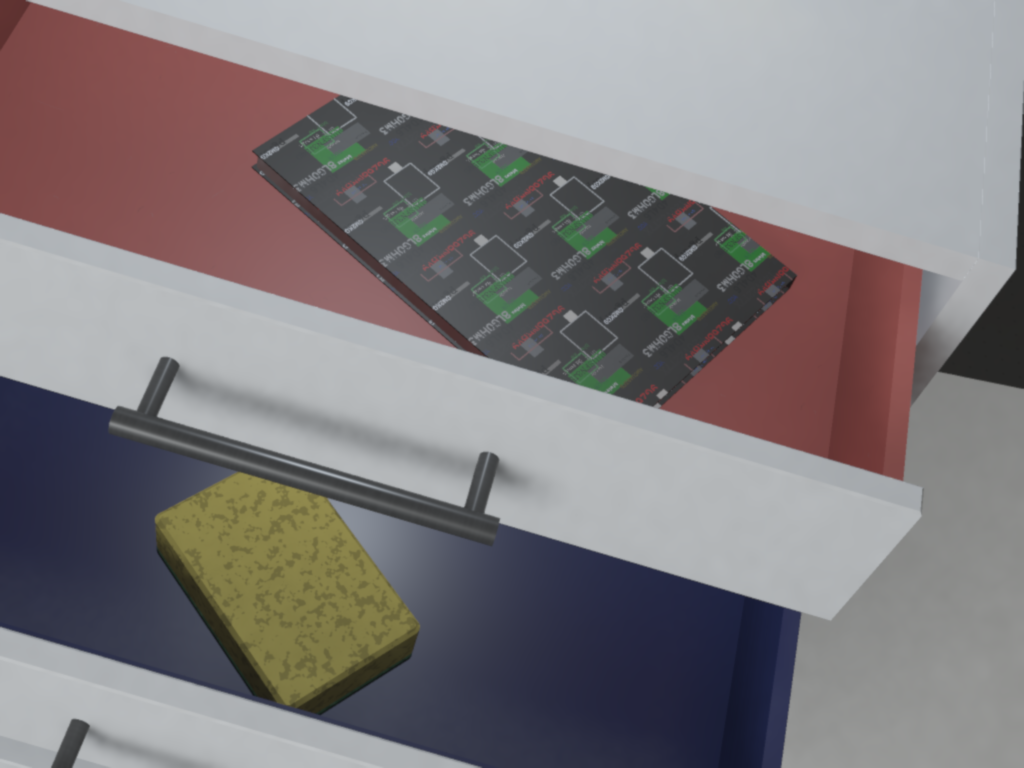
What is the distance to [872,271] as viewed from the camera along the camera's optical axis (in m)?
0.664

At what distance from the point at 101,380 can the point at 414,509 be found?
0.461 ft

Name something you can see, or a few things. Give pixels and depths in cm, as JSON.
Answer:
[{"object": "sponge", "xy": [285, 591], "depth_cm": 65.0}]

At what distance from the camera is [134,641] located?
0.661m

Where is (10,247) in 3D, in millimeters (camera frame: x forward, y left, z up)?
(522, 177, 48)

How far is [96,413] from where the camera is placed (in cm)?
71.9

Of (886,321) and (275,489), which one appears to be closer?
(886,321)

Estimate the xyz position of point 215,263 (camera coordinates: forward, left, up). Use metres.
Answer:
(0.643, 0.129, 0.052)

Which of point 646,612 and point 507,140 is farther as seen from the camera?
point 646,612

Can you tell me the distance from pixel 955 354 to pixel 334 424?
1.897 m

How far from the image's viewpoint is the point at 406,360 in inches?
20.59

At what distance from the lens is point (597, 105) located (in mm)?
583

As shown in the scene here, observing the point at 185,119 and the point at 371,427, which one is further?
the point at 185,119

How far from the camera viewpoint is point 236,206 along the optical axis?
66.2 centimetres

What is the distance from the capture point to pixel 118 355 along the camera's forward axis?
56.3cm

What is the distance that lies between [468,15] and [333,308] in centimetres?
13.7

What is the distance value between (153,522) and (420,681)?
0.479ft

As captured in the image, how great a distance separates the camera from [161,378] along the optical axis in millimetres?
550
